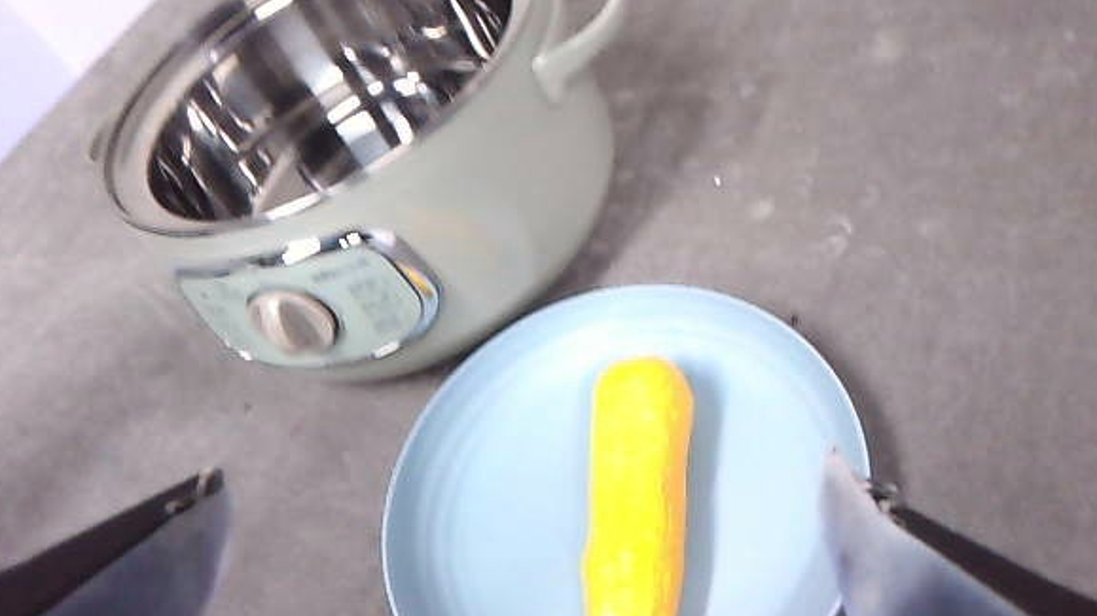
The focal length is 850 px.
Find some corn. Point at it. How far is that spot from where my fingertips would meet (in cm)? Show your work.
Where the fingertips would meet: pixel (531, 491), depth ≈ 13.4 cm
Corn: pixel (633, 565), depth ≈ 30.9 cm
Ahead = object depth - fingertip depth = 30.9 - 13.4 = 17.5 cm
Right of the fingertips ≈ 3.7 cm
Down from the fingertips ≈ 6.1 cm
Straight-line distance = √(ahead² + right² + down²) = √(17.5² + 3.7² + 6.1²) = 18.9 cm
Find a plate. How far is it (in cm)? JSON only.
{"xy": [485, 518], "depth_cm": 37.7}
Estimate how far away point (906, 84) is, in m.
0.445
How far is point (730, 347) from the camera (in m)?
0.377
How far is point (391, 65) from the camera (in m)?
0.515
